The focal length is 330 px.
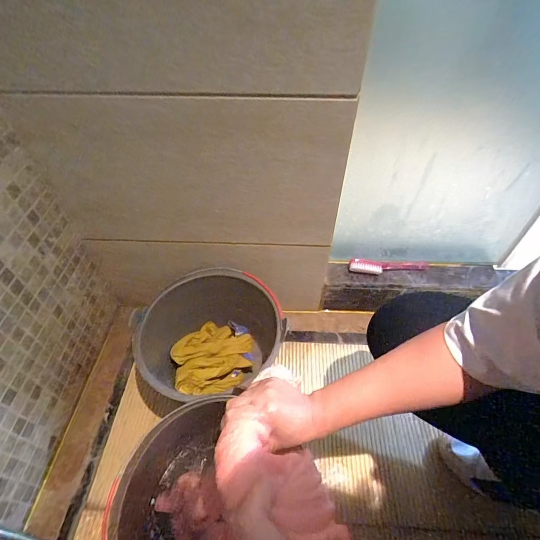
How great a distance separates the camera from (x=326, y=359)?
78.3 centimetres

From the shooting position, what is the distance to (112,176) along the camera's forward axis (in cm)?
59.5

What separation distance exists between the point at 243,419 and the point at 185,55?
1.535ft

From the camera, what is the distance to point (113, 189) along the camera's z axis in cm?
61.7

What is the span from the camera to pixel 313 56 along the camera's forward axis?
41.8 centimetres

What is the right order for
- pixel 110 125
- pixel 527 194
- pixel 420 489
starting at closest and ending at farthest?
1. pixel 110 125
2. pixel 420 489
3. pixel 527 194

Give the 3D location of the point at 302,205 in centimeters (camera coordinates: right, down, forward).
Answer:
(6.2, -12.1, 62.1)

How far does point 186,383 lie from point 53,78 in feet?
1.824

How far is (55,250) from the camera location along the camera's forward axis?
64.1 cm

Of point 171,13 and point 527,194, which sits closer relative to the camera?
point 171,13

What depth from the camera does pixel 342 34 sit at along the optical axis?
1.279ft

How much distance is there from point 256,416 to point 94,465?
49.1 centimetres

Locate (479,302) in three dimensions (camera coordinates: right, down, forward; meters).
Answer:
(0.223, 0.035, 0.352)

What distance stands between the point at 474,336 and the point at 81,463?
0.740 m

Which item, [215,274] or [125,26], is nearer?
[125,26]

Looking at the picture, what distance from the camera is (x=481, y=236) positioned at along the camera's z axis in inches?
29.67

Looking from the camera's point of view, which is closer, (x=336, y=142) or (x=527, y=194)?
(x=336, y=142)

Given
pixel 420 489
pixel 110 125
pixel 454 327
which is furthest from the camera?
pixel 420 489

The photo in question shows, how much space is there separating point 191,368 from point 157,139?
1.453 feet

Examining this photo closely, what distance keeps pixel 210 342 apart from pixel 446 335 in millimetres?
489

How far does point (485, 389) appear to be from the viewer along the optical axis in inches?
14.61

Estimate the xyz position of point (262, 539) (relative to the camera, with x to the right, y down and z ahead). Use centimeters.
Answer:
(-0.7, 25.5, 31.2)

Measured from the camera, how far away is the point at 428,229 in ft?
2.455
